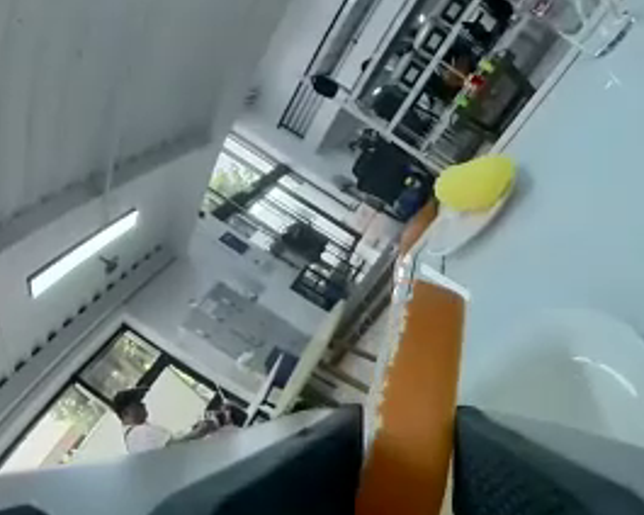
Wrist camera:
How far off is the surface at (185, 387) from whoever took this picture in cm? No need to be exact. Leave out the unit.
455
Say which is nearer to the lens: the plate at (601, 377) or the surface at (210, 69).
plate at (601, 377)
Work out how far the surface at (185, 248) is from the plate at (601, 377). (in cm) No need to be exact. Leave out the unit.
523
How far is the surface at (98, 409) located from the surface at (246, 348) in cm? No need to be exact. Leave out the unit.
187
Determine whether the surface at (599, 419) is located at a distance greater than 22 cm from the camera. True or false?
false
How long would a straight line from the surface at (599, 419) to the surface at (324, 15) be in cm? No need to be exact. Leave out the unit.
781
